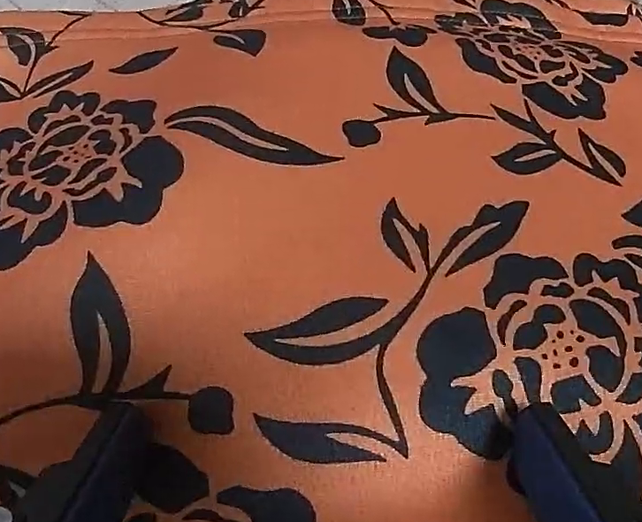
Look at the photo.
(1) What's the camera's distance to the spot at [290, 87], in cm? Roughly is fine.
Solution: 17 cm
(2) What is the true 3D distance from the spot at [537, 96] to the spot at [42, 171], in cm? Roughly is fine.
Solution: 17 cm
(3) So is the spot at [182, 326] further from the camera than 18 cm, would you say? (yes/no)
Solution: no
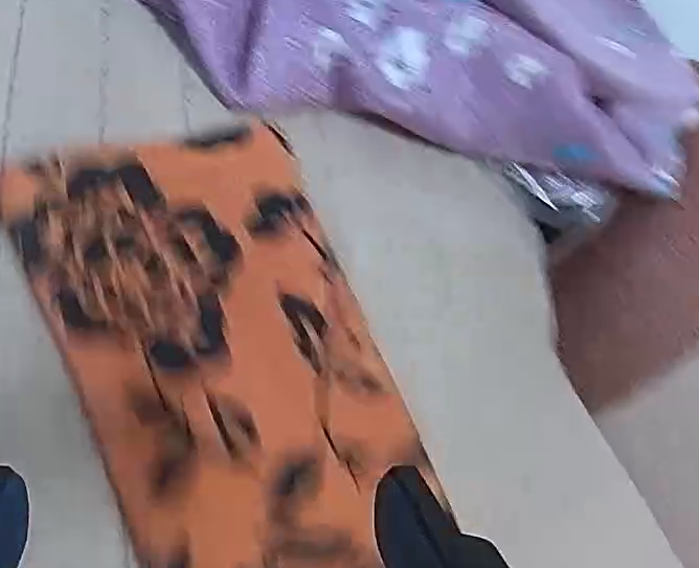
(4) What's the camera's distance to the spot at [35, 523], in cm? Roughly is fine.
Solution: 14 cm
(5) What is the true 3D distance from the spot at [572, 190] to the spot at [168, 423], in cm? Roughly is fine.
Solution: 38 cm
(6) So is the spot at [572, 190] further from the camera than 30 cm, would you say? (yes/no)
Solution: yes
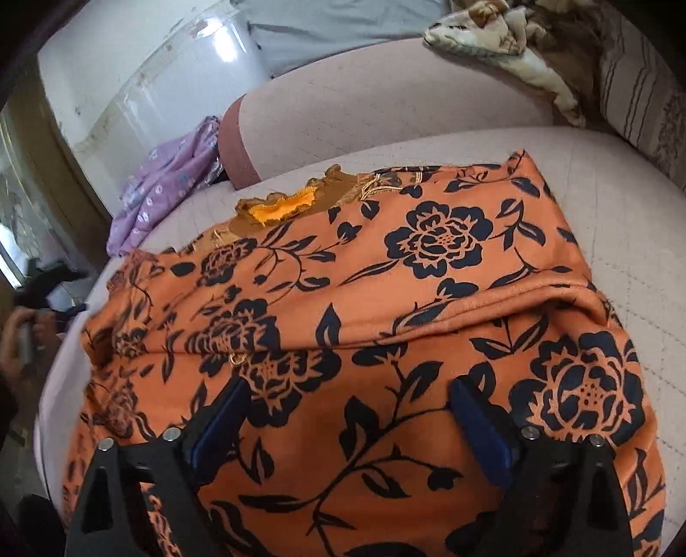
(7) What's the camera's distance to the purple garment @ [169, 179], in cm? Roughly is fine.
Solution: 53 cm
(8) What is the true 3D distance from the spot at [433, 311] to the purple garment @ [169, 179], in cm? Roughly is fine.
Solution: 68 cm
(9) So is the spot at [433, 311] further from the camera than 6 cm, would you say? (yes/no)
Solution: yes
